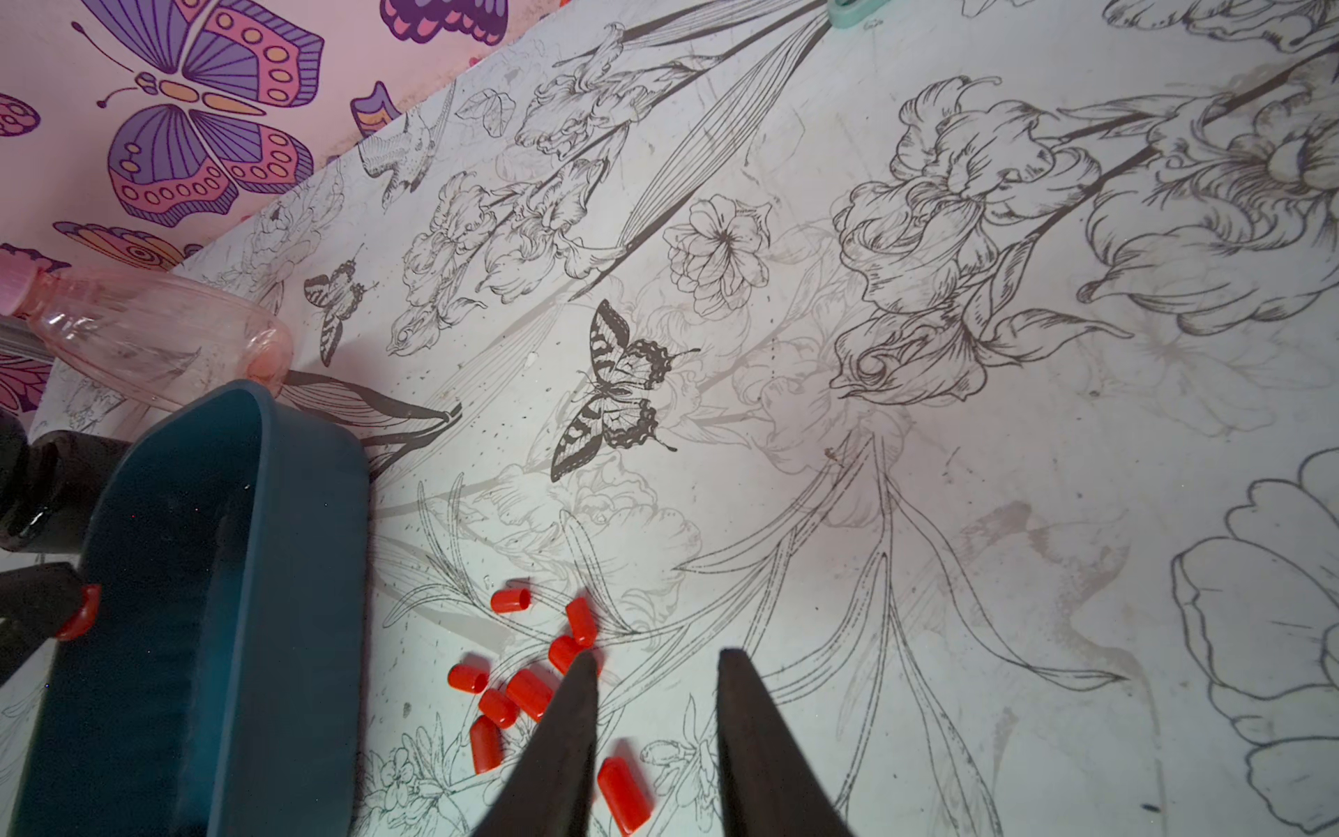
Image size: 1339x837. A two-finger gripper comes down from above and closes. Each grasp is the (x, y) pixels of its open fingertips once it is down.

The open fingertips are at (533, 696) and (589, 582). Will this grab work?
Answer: No

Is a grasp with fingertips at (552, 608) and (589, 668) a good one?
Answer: Yes

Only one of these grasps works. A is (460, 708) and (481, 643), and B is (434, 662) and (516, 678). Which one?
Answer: A

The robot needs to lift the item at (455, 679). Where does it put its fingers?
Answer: [[444, 704], [501, 651]]

